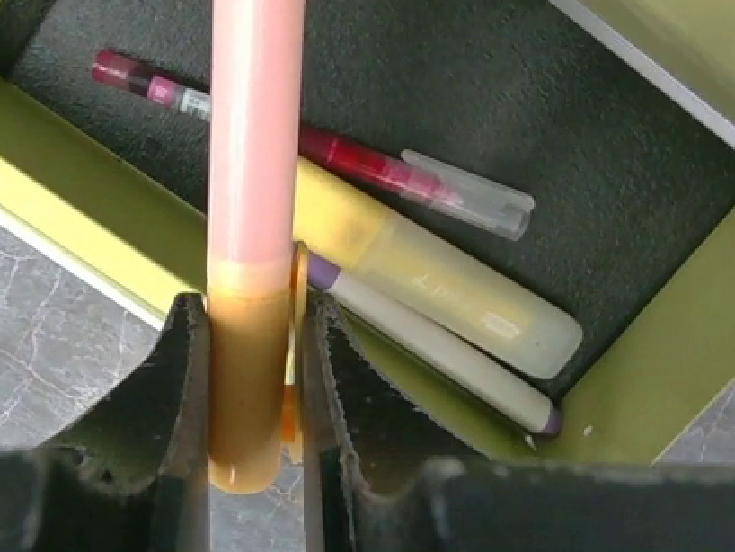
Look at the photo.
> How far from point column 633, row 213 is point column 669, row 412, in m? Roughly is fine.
Estimated: 0.06 metres.
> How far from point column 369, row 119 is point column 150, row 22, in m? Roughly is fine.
Estimated: 0.07 metres.
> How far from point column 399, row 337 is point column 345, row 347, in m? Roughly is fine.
Estimated: 0.14 metres.
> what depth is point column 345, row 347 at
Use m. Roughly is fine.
About 0.11 metres from the camera.
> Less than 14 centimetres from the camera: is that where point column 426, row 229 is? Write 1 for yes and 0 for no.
0
